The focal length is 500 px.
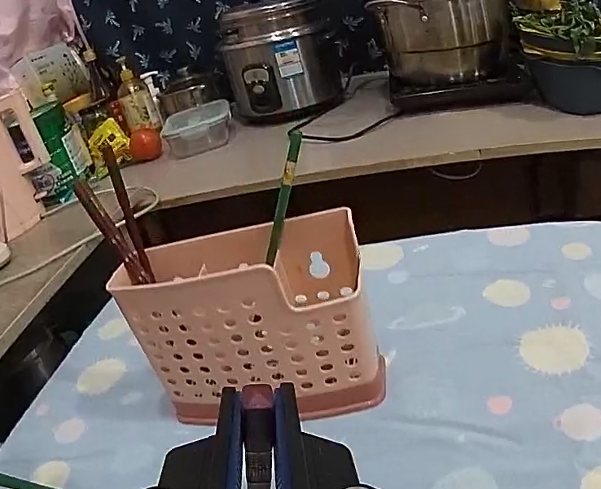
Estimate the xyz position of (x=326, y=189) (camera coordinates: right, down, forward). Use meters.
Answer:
(0.047, -0.096, 0.878)

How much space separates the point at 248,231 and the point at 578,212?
2.393 ft

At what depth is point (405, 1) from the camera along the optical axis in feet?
2.700

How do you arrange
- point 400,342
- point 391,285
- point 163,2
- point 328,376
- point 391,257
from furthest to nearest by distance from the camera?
point 163,2 > point 391,257 > point 391,285 > point 400,342 > point 328,376

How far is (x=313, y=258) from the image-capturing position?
39.6 centimetres

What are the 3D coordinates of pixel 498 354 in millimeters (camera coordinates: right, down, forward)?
(169, 90, 397)

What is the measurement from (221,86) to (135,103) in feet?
0.738

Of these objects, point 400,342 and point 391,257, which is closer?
point 400,342

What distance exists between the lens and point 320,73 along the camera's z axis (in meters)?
1.047

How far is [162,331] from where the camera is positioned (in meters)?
0.376

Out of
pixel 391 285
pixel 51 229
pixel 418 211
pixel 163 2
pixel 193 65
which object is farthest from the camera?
pixel 193 65

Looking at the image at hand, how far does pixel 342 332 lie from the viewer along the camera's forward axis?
1.189 ft

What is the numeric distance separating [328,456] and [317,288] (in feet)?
1.048

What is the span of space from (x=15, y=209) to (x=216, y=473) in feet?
2.931

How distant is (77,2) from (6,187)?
2.573 ft

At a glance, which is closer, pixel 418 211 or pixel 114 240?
pixel 114 240

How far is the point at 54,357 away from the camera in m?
0.748

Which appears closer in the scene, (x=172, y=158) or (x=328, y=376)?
(x=328, y=376)

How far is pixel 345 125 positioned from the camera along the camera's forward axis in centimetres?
95.8

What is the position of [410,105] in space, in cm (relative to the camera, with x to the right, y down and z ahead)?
(21.1, -26.6, 93.0)

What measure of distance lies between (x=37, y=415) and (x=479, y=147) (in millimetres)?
698

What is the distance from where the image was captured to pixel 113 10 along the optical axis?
4.185 feet

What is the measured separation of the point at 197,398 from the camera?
0.407m
